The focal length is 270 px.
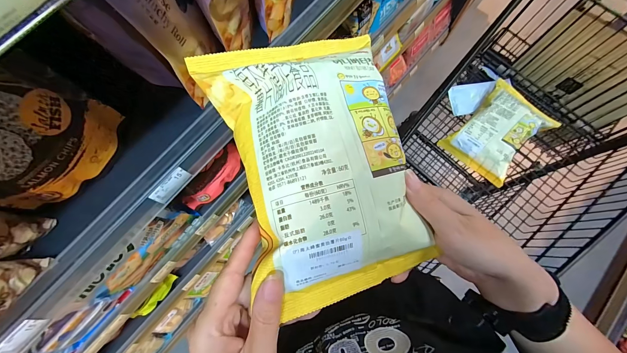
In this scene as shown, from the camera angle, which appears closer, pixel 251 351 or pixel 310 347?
pixel 251 351

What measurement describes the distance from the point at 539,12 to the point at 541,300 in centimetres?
71.3

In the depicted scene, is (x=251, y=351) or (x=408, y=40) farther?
(x=408, y=40)

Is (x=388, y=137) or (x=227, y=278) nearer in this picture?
(x=227, y=278)

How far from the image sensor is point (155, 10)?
0.287m

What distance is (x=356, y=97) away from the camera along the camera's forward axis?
0.216 meters

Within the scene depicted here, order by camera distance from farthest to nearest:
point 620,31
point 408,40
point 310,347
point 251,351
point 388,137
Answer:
point 408,40, point 620,31, point 310,347, point 388,137, point 251,351

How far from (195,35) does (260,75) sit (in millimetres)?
220

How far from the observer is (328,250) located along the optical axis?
0.617ft

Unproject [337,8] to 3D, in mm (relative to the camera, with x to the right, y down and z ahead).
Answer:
(46, -319, 504)

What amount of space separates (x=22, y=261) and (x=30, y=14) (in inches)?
14.47

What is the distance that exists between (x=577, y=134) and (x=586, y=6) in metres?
0.321

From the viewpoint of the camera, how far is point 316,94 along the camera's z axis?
200mm

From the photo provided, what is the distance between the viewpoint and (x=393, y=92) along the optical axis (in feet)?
4.390

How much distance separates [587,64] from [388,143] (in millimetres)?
774

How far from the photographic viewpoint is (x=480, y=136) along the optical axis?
651 millimetres

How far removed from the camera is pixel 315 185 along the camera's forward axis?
0.187 meters

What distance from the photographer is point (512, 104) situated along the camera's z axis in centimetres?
64.9

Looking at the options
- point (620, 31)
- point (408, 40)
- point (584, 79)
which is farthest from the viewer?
point (408, 40)

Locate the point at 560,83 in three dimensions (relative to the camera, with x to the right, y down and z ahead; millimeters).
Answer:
(656, -247, 705)

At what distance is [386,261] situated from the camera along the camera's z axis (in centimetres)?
22.0

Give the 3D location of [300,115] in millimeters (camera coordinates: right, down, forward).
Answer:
(-10, -45, 197)

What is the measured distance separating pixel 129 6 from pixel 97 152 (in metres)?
0.227
